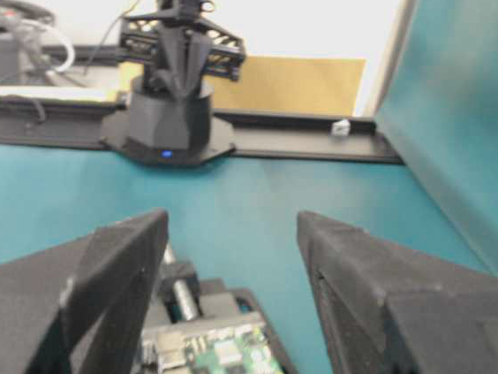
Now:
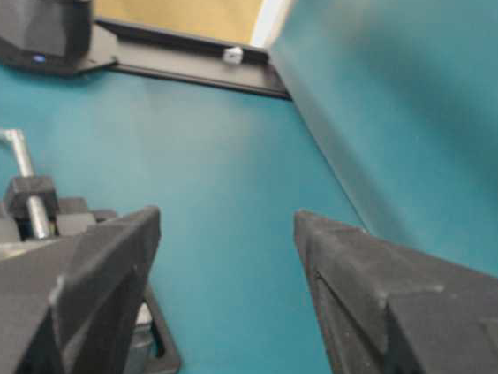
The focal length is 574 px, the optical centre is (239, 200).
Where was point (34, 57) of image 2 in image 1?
[163, 153]
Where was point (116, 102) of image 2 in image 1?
[238, 185]
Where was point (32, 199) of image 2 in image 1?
[177, 283]
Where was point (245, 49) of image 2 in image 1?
[351, 121]
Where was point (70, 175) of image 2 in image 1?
[205, 258]
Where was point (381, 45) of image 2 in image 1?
[493, 102]
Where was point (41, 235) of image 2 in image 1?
[188, 317]
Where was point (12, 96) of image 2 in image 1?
[147, 190]
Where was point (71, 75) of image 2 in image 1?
[196, 165]
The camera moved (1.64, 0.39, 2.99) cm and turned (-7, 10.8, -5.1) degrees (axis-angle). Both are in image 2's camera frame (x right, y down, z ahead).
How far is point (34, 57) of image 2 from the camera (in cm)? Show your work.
Match in image 1: (163, 153)
Lens distortion: small
Without the rotation = (163, 153) rotated by (7, -10.8, 5.1) degrees = (54, 65)
Parallax in x = 54 − 34 = 20 px
Pixels from centre = 54 − 239 = -185 px
Depth = (focal length × move right − pixels from centre × move ahead) / parallax = (574 × 1.64 − (-185) × 2.99) / 20 = (941.36 − (-553.15)) / 20 = 1494.51 / 20 = 74.7 cm
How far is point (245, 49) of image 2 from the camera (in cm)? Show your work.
Match in image 1: (351, 121)
Lens distortion: small
Without the rotation = (351, 121) rotated by (7, -10.8, 5.1) degrees = (252, 56)
Parallax in x = 252 − 245 = 7 px, too small to triangulate
Depth by eye ≈ 103.0 cm
